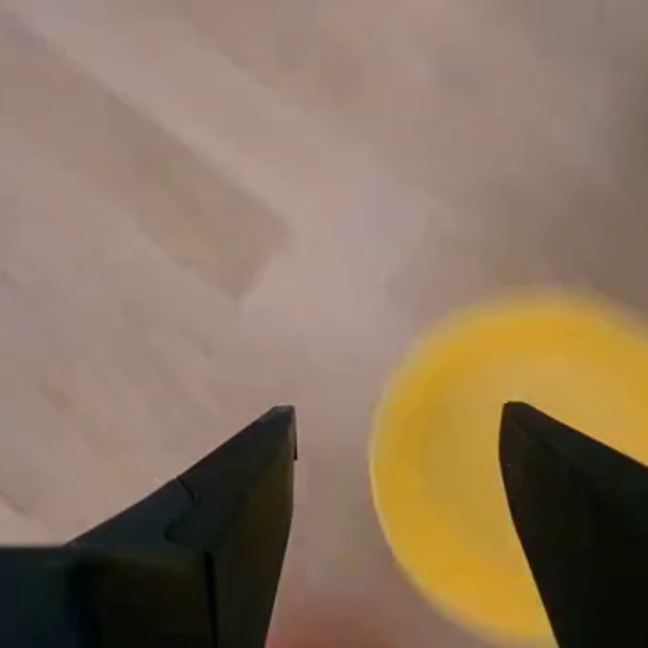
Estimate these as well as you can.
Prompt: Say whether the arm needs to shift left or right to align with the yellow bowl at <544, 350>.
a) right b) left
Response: a)

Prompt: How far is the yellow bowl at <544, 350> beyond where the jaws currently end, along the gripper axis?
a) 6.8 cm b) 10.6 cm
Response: b)

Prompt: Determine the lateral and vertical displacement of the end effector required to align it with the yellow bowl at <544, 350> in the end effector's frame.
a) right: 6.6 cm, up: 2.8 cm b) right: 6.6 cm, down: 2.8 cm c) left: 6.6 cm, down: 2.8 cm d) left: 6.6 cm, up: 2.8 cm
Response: b)

